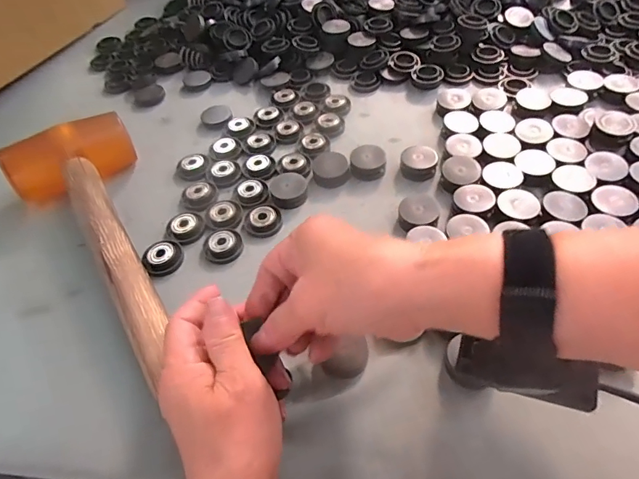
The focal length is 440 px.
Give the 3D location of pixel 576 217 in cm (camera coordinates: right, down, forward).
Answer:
(19.8, -1.7, 33.9)

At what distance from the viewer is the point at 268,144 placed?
44.1 cm

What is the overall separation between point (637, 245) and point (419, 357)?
0.486 ft

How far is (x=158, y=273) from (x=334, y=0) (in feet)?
1.366

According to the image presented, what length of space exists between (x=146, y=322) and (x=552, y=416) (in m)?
0.259

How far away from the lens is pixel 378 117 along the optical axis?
45.9 cm

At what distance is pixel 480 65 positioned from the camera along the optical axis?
0.486 metres

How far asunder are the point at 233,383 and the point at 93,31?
61.2cm

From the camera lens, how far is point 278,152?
43.5 cm

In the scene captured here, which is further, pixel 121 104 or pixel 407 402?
pixel 121 104

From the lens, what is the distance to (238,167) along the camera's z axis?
1.387 ft

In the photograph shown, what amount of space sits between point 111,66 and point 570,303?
1.906ft

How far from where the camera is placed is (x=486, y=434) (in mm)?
260

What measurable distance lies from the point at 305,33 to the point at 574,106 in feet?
1.006

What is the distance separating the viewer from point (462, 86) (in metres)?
0.482

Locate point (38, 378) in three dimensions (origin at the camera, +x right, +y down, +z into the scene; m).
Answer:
(-0.195, 0.096, 0.304)

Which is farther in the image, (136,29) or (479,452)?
(136,29)

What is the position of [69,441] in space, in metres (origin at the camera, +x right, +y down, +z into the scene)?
(-0.161, 0.130, 0.282)

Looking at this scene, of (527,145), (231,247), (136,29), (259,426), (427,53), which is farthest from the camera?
(136,29)

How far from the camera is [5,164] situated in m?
0.383

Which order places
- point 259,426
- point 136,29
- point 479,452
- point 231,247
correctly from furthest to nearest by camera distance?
point 136,29
point 231,247
point 479,452
point 259,426

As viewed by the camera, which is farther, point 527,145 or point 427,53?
point 427,53

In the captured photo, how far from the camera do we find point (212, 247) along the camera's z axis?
36.1 cm
